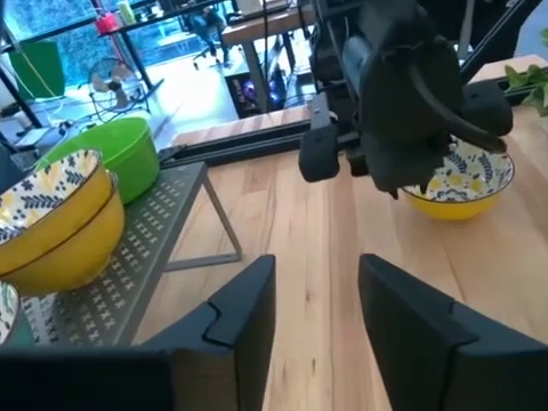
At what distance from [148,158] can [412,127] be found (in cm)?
25.2

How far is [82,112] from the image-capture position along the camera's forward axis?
13.230ft

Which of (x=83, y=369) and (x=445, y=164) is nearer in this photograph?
(x=83, y=369)

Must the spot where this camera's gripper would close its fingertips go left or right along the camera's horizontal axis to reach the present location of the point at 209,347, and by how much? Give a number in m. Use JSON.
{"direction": "left", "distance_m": 0.023}

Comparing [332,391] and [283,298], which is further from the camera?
[283,298]

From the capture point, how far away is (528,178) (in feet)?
1.389

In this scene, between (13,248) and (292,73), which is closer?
(13,248)

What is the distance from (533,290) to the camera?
314mm

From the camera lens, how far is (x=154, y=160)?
0.381 meters

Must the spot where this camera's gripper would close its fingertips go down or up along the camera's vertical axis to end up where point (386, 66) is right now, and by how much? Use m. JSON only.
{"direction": "up", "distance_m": 0.097}

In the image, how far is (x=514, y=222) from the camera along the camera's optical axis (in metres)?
0.380

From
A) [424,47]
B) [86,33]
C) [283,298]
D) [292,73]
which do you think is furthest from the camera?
[86,33]

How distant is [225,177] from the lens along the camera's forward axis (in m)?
0.637

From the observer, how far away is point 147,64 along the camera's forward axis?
14.077ft

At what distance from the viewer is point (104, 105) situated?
404.6 centimetres

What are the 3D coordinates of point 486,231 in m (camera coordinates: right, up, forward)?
(0.225, -0.027, 0.381)

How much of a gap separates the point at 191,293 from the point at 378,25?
0.347m

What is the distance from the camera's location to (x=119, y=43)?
402.5 cm

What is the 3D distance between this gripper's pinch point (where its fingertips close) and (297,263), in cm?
32.2

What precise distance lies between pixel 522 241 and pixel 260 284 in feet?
1.220

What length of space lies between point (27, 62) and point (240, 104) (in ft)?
8.842

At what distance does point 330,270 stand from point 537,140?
33.0cm

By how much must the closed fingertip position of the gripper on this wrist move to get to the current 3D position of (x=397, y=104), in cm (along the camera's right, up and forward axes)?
(6.0, 8.0, 10.9)

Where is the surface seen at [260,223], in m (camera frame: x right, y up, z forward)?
(-0.018, -0.024, 0.507)

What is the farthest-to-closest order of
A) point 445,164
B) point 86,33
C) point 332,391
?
1. point 86,33
2. point 445,164
3. point 332,391

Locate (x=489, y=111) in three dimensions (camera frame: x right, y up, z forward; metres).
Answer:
(0.169, 0.074, 0.284)
